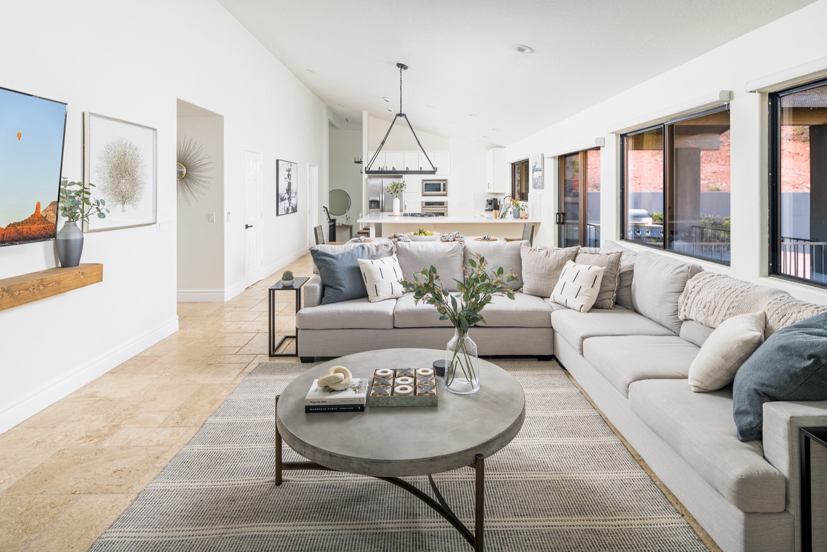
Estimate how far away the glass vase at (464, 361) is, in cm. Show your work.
Edges: (457, 328), (457, 394)
Real size ≈ 28.6 cm
Size in the image = 394 - 328 = 66 px
Focal length ≈ 530 px
Depth = focal length · real size / size in the image = 530 · 28.6 / 66 = 229.7 cm
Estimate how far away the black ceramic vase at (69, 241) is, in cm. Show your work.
Edges: (69, 220), (69, 267)
Real size ≈ 29.4 cm
Size in the image = 267 - 220 = 47 px
Depth = focal length · real size / size in the image = 530 · 29.4 / 47 = 331.5 cm
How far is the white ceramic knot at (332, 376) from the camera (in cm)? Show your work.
Edges: (318, 379), (351, 379)
Real size ≈ 13.5 cm
Size in the image = 351 - 318 = 33 px
Depth = focal length · real size / size in the image = 530 · 13.5 / 33 = 216.8 cm
